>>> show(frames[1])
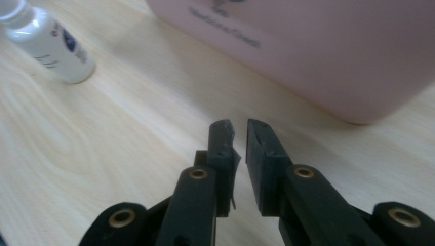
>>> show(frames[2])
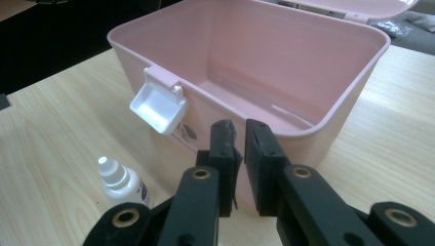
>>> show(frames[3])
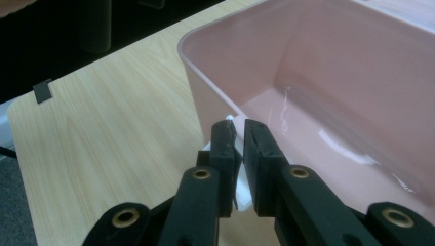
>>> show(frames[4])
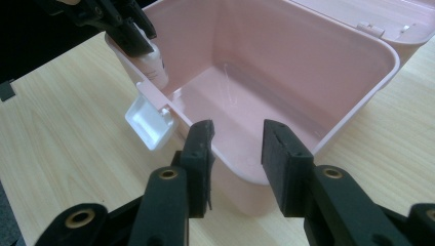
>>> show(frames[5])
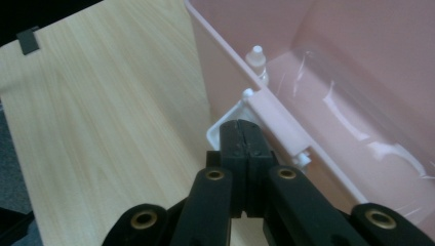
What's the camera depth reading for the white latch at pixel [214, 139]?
Approx. 9.8 cm.
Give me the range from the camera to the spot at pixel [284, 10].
Approx. 21.4 cm.
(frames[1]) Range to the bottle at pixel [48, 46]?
Approx. 15.1 cm.
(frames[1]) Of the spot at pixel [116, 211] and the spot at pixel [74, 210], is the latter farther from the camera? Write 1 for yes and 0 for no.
1
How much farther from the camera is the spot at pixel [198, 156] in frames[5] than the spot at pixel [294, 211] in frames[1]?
15.3 cm.
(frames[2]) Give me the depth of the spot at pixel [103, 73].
Approx. 40.1 cm.
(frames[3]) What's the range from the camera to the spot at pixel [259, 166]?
Approx. 7.5 cm.
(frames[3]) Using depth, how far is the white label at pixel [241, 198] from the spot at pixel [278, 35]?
Approx. 20.1 cm.
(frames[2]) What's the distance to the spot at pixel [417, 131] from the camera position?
Approx. 26.2 cm.
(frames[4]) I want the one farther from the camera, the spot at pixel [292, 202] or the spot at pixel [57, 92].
The spot at pixel [57, 92].
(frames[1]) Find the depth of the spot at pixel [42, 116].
Approx. 17.7 cm.
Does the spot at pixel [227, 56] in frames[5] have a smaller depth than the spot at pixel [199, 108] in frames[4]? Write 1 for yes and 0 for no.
1
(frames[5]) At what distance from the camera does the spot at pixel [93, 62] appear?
Approx. 27.9 cm.
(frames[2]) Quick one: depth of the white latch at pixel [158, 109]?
Approx. 16.9 cm.
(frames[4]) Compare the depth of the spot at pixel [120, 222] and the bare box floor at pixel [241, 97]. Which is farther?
The bare box floor at pixel [241, 97].
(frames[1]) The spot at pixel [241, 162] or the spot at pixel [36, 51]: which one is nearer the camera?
The spot at pixel [241, 162].
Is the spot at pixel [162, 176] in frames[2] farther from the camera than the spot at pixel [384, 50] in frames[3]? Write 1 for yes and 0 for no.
1
